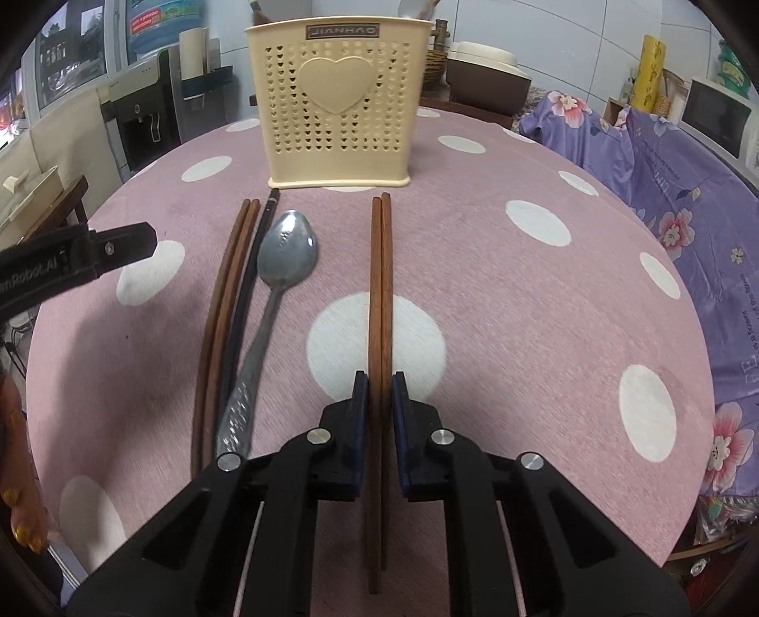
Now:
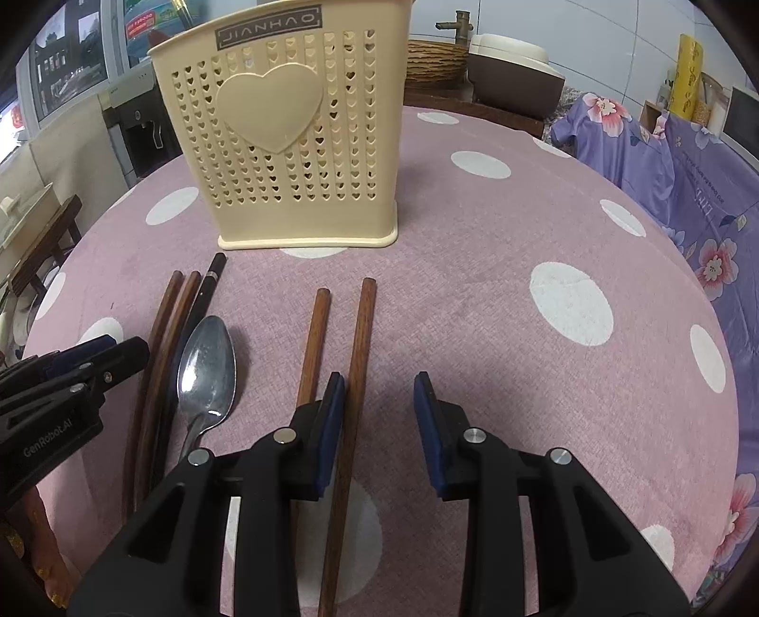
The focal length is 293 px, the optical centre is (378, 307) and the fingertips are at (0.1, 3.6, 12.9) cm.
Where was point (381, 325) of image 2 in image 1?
[410, 224]
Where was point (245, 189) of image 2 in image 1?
[304, 139]
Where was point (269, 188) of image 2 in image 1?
[323, 139]
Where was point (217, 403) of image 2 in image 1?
[299, 267]
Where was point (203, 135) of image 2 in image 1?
[281, 96]
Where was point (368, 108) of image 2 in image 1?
[401, 91]
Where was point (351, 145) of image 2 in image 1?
[386, 113]
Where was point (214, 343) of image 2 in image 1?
[296, 225]
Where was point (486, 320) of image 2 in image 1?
[479, 224]
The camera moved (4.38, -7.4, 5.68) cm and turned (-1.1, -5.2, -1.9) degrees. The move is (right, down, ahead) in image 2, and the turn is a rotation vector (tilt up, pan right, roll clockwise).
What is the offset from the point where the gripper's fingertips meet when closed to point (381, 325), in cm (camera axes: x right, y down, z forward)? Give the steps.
Same point in image 1: (410, 224)
Lens distortion: small
With the camera's turn undone = (410, 224) rotated by (1.1, 5.2, 1.9) degrees = (440, 218)
Disparity in y = 218 - 325 = -107 px
Pixels from centre = 218 - 307 = -89 px
Depth = (focal length × move down - pixels from centre × move ahead) / disparity = (293 × (-7.4) - (-89) × 5.68) / (-107) = (-2168.2 - (-505.52)) / (-107) = -1662.68 / (-107) = 15.5 cm
Right of the camera = (x - centre x) × depth / focal length = (381 - 378) × 15.5 / 293 = 0.2 cm
Down from the camera = (y - centre y) × depth / focal length = (325 - 307) × 15.5 / 293 = 1.0 cm
From the fingertips = (right, down, depth) - fingertips = (0.2, 1.0, 15.5) - (0.1, 3.6, 12.9) = (0.1, -2.6, 2.6) cm
Would closing now pinch that exact spot? no
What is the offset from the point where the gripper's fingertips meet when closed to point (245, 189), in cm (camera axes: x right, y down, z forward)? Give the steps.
Same point in image 1: (304, 139)
Lens distortion: significant, but it mostly cancels in the depth
With the camera's turn undone = (304, 139) rotated by (1.1, 5.2, 1.9) degrees = (337, 133)
Disparity in x = 337 - 245 = 92 px
Pixels from centre = 337 - 378 = -41 px
Depth = (focal length × move right - pixels from centre × move ahead) / disparity = (293 × 4.38 - (-41) × 5.68) / 92 = (1283.34 - (-232.88)) / 92 = 1516.22 / 92 = 16.5 cm
Right of the camera ≈ -8.7 cm
Down from the camera ≈ -7.6 cm
From the fingertips = (right, down, depth) - fingertips = (-8.7, -7.6, 16.5) - (0.1, 3.6, 12.9) = (-8.8, -11.2, 3.6) cm
Would closing now pinch that exact spot? no
